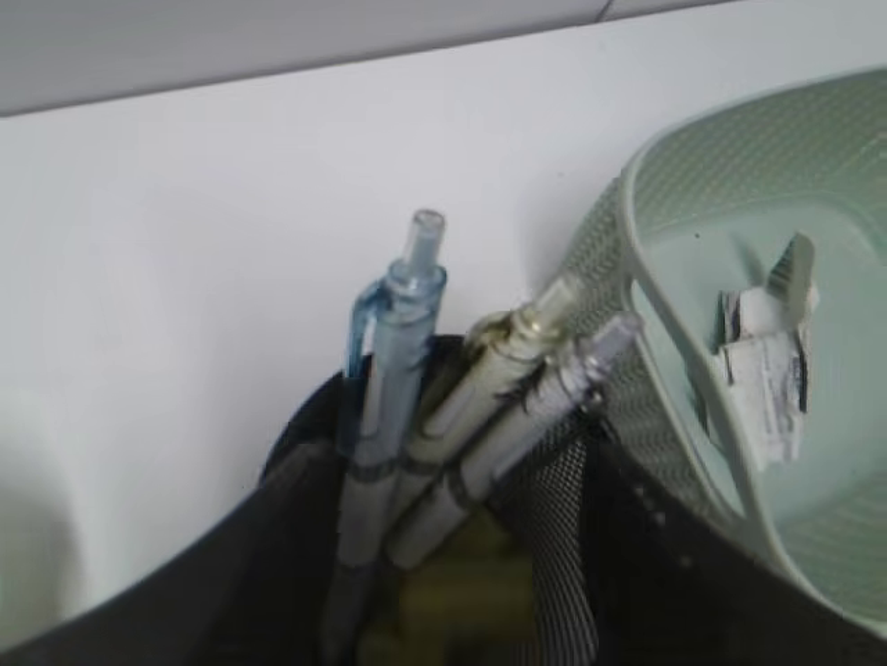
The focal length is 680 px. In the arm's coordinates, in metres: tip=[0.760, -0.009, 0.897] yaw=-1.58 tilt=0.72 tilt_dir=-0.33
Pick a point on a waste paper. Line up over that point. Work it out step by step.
Waste paper: at (762, 366)
Spot straight below the gripper: (405, 495)
Gap right in the picture ≈ 0.154 m
Gap up in the picture ≈ 0.053 m
Picture right, in the arm's axes = (cos(yaw), sin(yaw)) = (cos(-1.58), sin(-1.58)) = (-0.009, -1.000)
Picture up, in the arm's axes = (-sin(yaw), cos(yaw)) = (1.000, -0.009)
Move = gap right × picture right + gap up × picture up = 0.154 × (-0.009, -1.000) + 0.053 × (1.000, -0.009) = (0.052, -0.154) m
Goal = tip + move = (0.760, -0.009) + (0.052, -0.154) = (0.812, -0.163) m
Distance to move = √(0.052² + (-0.154)²) = 0.163 m
Lined up before the move (within 0.02 m)? 0.163 ≥ 0.02, so no
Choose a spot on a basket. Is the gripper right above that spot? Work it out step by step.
Basket: at (721, 278)
Spot straight below the gripper: (405, 495)
Gap right in the picture ≈ 0.153 m
Gap up in the picture ≈ 0.096 m
Picture right, in the arm's axes = (cos(yaw), sin(yaw)) = (cos(-1.58), sin(-1.58)) = (-0.009, -1.000)
Picture up, in the arm's axes = (-sin(yaw), cos(yaw)) = (1.000, -0.009)
Move = gap right × picture right + gap up × picture up = 0.153 × (-0.009, -1.000) + 0.096 × (1.000, -0.009) = (0.095, -0.154) m
Goal = tip + move = (0.760, -0.009) + (0.095, -0.154) = (0.855, -0.163) m
Distance to move = √(0.095² + (-0.154)²) = 0.181 m
Lined up (within 0.02 m)? 0.181 ≥ 0.02, so no
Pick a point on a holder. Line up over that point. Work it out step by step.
Holder: at (555, 557)
Spot straight below the gripper: (405, 495)
Gap right in the picture ≈ 0.034 m
Gap up in the picture ≈ -0.013 m
Picture right, in the arm's axes = (cos(yaw), sin(yaw)) = (cos(-1.58), sin(-1.58)) = (-0.009, -1.000)
Picture up, in the arm's axes = (-sin(yaw), cos(yaw)) = (1.000, -0.009)
Move = gap right × picture right + gap up × picture up = 0.034 × (-0.009, -1.000) + (-0.013) × (1.000, -0.009) = (-0.013, -0.034) m
Goal = tip + move = (0.760, -0.009) + (-0.013, -0.034) = (0.747, -0.043) m
Distance to move = √((-0.013)² + (-0.034)²) = 0.036 m
Lined up before the move (within 0.02 m)? 0.036 ≥ 0.02, so no
